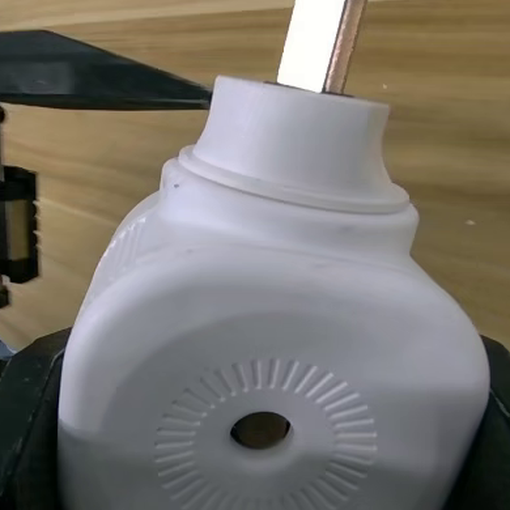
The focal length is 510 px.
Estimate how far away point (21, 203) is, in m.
0.155
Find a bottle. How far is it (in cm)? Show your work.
Pixel: (273, 383)
Endpoints: (79, 310), (488, 381)
Apparent span = sqrt((488 - 79)^2 + (381 - 310)^2) = 415 px
Physical span: about 5.5 cm
Depth = focal length * physical span / apparent span = 510 * 5.5 / 415 = 6.8 cm
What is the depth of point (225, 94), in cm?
6.6
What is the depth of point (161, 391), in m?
0.065
